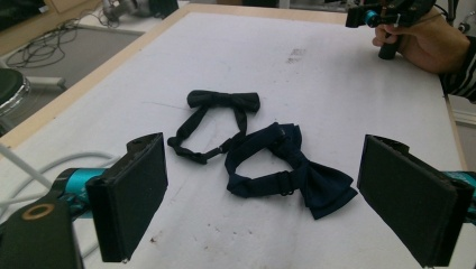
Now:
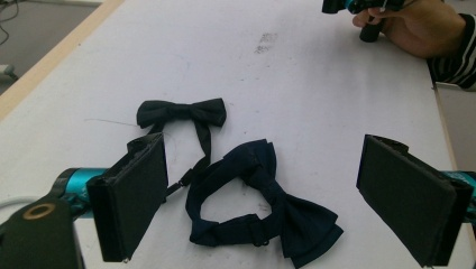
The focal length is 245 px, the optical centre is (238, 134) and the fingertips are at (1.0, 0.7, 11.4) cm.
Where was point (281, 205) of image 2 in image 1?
[305, 166]
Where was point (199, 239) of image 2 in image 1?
[234, 188]
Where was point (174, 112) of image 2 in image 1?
[217, 99]
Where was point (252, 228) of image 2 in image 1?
[280, 178]
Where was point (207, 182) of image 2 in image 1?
[243, 146]
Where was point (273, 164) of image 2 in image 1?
[299, 140]
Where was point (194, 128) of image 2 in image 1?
[233, 112]
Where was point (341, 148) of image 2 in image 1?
[358, 135]
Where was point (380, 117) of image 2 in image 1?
[393, 115]
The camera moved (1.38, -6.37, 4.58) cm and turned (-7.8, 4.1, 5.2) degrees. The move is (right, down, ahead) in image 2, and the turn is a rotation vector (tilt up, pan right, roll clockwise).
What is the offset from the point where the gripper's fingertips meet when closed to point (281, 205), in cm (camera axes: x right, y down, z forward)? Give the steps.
In image 1: (305, 166)
Lens distortion: small
With the camera's turn undone = (305, 166) rotated by (7.8, -4.1, -5.2) degrees = (287, 127)
Parallax in y = 127 - 205 = -78 px
Pixels from centre = 127 - 134 = -7 px
Depth = (focal length * move down - pixels from centre * move ahead) / parallax = (245 * (-6.37) - (-7) * 4.58) / (-78) = (-1560.65 - (-32.06)) / (-78) = -1528.59 / (-78) = 19.6 cm
Right of the camera = (x - centre x) * depth / focal length = (281 - 238) * 19.6 / 245 = 3.4 cm
Down from the camera = (y - centre y) * depth / focal length = (205 - 134) * 19.6 / 245 = 5.7 cm
Offset = (right, down, depth) - fingertips = (3.4, 5.7, 19.6) - (1.0, 0.7, 11.4) = (2.4, 5.0, 8.2) cm
If I closed now, would that point be between the fingertips? no
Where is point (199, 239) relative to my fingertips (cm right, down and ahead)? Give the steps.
In image 1: (234, 188)
Lens distortion: small
With the camera's turn undone = (234, 188) rotated by (7.8, -4.1, -5.2) degrees = (220, 155)
Parallax in y = 155 - 239 = -84 px
Pixels from centre = 155 - 134 = 21 px
Depth = (focal length * move down - pixels from centre * move ahead) / parallax = (245 * (-6.37) - 21 * 4.58) / (-84) = (-1560.65 - 96.18) / (-84) = -1656.83 / (-84) = 19.7 cm
Right of the camera = (x - centre x) * depth / focal length = (199 - 238) * 19.7 / 245 = -3.1 cm
Down from the camera = (y - centre y) * depth / focal length = (239 - 134) * 19.7 / 245 = 8.4 cm
Offset = (right, down, depth) - fingertips = (-3.1, 8.4, 19.7) - (1.0, 0.7, 11.4) = (-4.1, 7.7, 8.3) cm
If I closed now, would that point be between the fingertips? no
